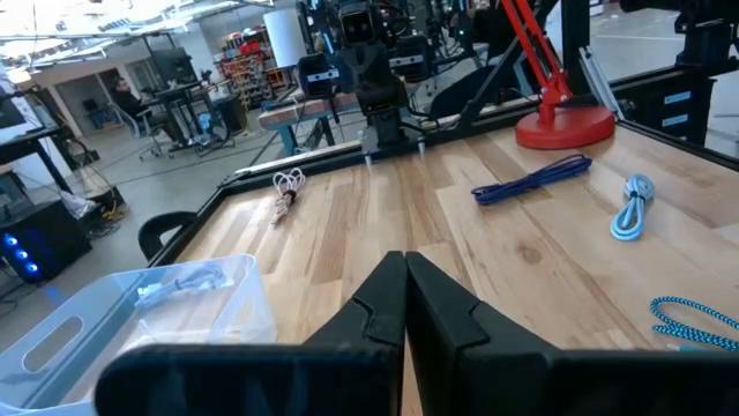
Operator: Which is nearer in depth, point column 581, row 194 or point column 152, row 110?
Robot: point column 581, row 194
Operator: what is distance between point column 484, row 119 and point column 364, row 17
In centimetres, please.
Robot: 33.4 centimeters
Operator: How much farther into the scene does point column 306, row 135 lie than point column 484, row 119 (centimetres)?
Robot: 132.4 centimeters
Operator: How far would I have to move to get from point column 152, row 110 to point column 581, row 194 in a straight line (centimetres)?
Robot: 588.7 centimeters
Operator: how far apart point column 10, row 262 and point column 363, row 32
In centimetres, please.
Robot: 359.0 centimeters
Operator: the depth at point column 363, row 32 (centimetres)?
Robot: 54.4 centimeters
